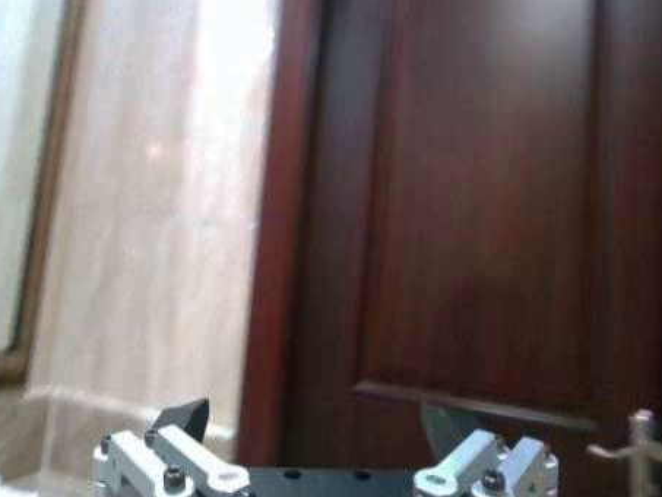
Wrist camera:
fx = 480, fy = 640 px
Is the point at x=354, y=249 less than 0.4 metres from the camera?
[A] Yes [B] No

B

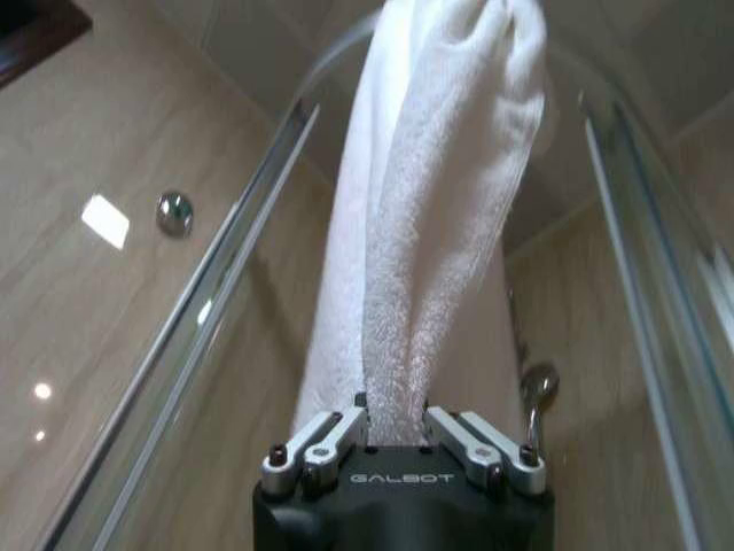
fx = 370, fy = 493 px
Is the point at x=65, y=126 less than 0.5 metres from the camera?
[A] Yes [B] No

B

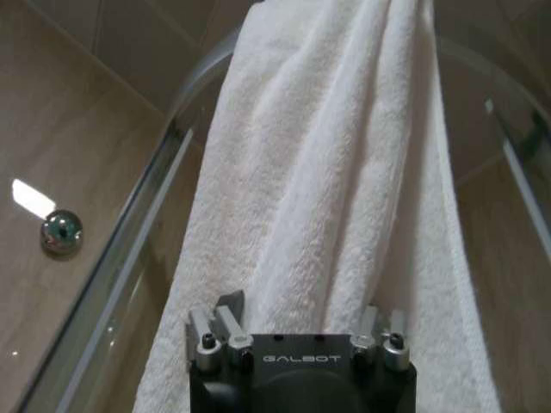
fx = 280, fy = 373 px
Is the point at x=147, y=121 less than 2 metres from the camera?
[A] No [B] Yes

B

